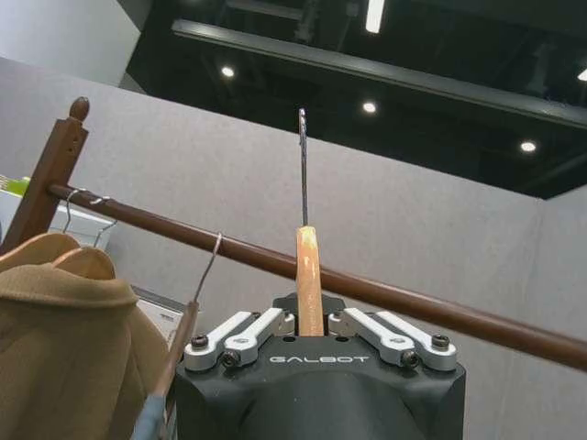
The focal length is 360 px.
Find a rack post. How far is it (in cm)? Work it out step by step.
Pixel: (53, 169)
Edges: (34, 172), (62, 185)
Size in the image = sqrt((62 - 34)**2 + (185 - 172)**2) = 31 px
Real size ~ 4.6 cm
Depth = focal length * real size / size in the image = 360 * 4.6 / 31 = 53.4 cm
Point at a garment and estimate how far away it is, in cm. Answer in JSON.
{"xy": [83, 353], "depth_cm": 48.6}
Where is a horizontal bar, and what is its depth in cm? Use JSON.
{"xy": [561, 348], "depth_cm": 27.9}
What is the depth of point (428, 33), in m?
3.577
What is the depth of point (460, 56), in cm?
374.5
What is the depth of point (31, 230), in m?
0.551
